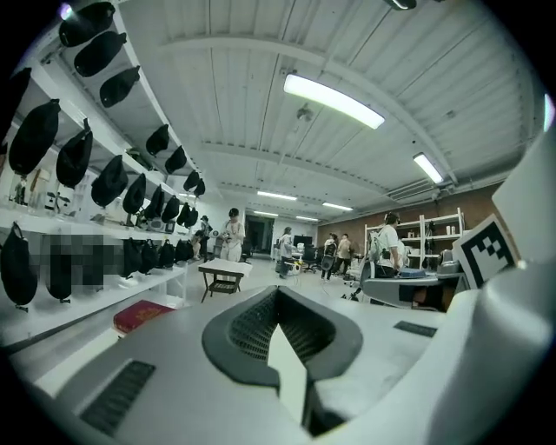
Operator: How far away does the spot at pixel [390, 150] sit from the point where this was shot? [feet] Answer in JSON.
Robot: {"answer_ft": 5.9}
Operator: Estimate the distance between the camera and the spot at pixel [272, 148]. [feet] Answer in JSON.
Robot: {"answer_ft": 7.8}
Operator: If you stretched a string from the spot at pixel [340, 252] straight to the spot at pixel [272, 148], how long would it be? [feet] Answer in JSON.
Robot: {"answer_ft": 12.8}
Operator: Give me the depth of the spot at pixel [226, 256]. [feet] Answer in JSON.
Robot: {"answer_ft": 7.8}
Operator: From this vantage point, how far off is the spot at pixel [290, 176]? [feet] Answer in JSON.
Robot: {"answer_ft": 11.1}
